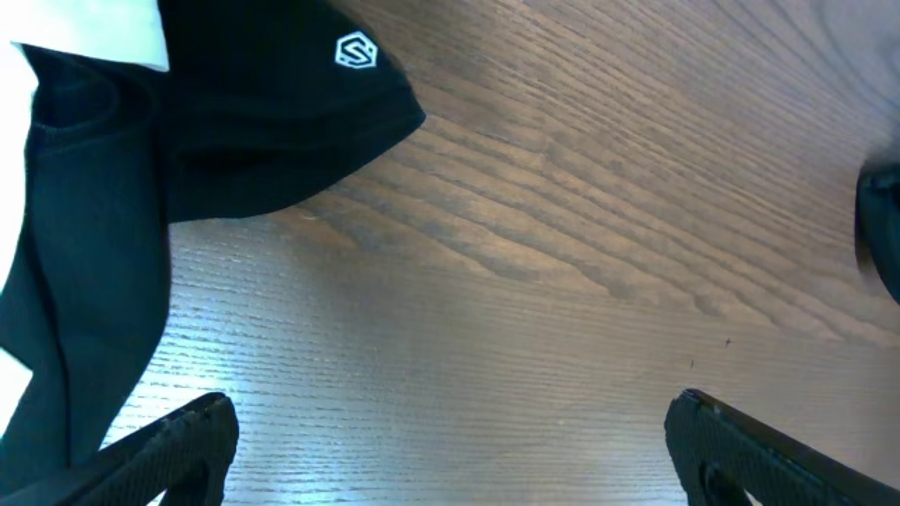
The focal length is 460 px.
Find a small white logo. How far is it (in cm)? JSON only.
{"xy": [357, 49], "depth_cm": 19.3}
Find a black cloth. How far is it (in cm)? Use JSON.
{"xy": [217, 139], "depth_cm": 16.9}
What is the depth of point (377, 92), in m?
0.196
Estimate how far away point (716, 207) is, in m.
0.316
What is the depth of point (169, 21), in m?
0.161
